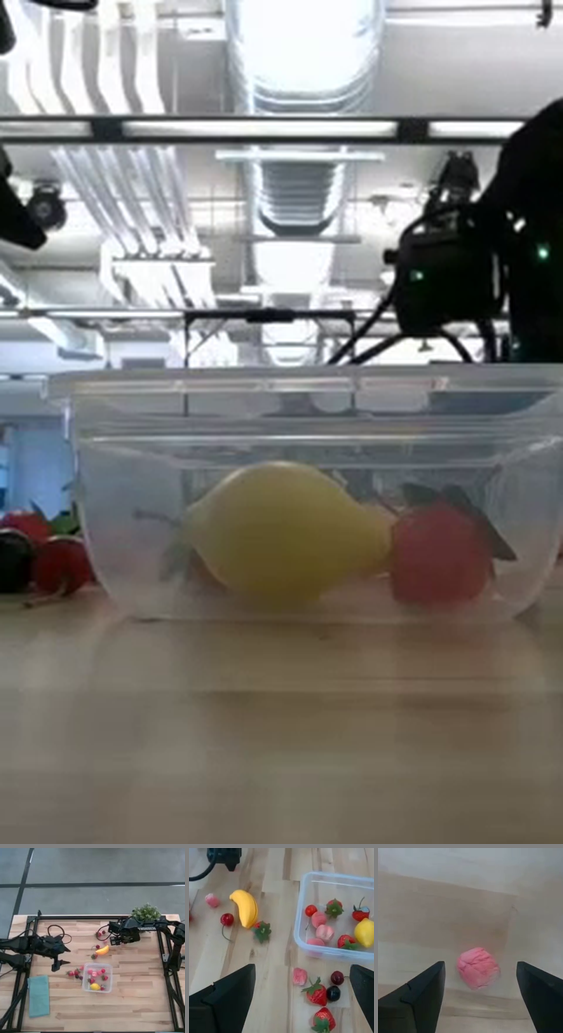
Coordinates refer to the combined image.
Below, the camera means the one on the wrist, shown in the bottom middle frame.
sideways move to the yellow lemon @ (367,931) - 12.7 cm to the right.
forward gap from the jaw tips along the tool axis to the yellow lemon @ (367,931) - 18.4 cm.
